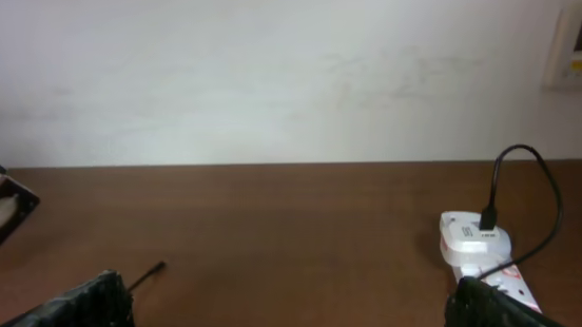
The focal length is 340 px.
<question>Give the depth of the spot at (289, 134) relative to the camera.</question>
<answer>~0.657 m</answer>
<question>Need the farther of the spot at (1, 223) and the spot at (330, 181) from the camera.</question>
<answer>the spot at (330, 181)</answer>
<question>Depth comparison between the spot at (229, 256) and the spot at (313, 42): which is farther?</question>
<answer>the spot at (313, 42)</answer>
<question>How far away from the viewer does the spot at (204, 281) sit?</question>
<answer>~0.438 m</answer>
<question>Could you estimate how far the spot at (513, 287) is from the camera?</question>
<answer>~0.357 m</answer>
